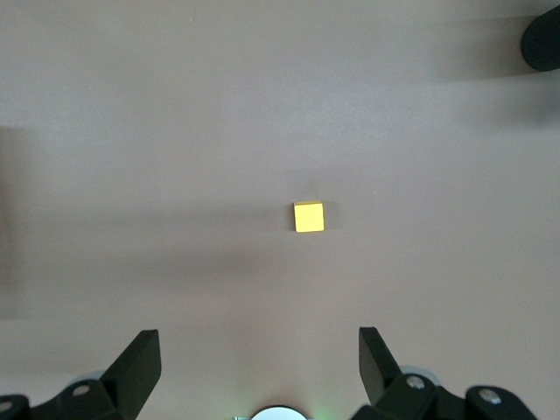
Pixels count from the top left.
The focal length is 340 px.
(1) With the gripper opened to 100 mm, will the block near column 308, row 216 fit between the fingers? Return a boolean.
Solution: True
